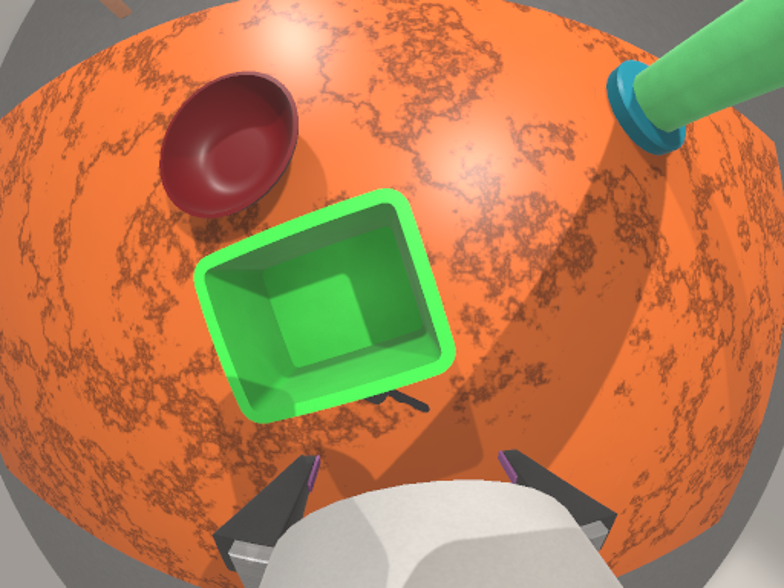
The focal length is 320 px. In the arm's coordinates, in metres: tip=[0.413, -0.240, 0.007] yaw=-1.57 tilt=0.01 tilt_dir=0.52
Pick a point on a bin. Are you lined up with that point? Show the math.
Bin: at (325, 308)
Spot straight below the gripper: (401, 383)
Offset right in the picture ~ -0.048 m
Offset up in the picture ~ 0.051 m
Picture right, in the arm's axes = (cos(yaw), sin(yaw)) = (cos(-1.57), sin(-1.57)) = (0.001, -1.000)
Picture up, in the arm's axes = (-sin(yaw), cos(yaw)) = (1.000, 0.001)
Move = offset right * picture right + offset up * picture up = -0.048 * (0.001, -1.000) + 0.051 * (1.000, 0.001) = (0.051, 0.048) m
Goal = tip + move = (0.413, -0.240) + (0.051, 0.048) = (0.464, -0.192) m
Length of the move = sqrt(0.051**2 + 0.048**2) = 0.070 m
Lined up (within 0.02 m)? 0.070 >= 0.02, so no
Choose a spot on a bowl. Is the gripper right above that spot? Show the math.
Bowl: at (228, 144)
Spot straight below the gripper: (401, 383)
Offset right in the picture ~ -0.121 m
Offset up in the picture ~ 0.167 m
Picture right, in the arm's axes = (cos(yaw), sin(yaw)) = (cos(-1.57), sin(-1.57)) = (0.001, -1.000)
Picture up, in the arm's axes = (-sin(yaw), cos(yaw)) = (1.000, 0.001)
Move = offset right * picture right + offset up * picture up = -0.121 * (0.001, -1.000) + 0.167 * (1.000, 0.001) = (0.167, 0.121) m
Goal = tip + move = (0.413, -0.240) + (0.167, 0.121) = (0.580, -0.119) m
Length of the move = sqrt(0.167**2 + 0.121**2) = 0.206 m
Lined up (within 0.02 m)? 0.206 >= 0.02, so no
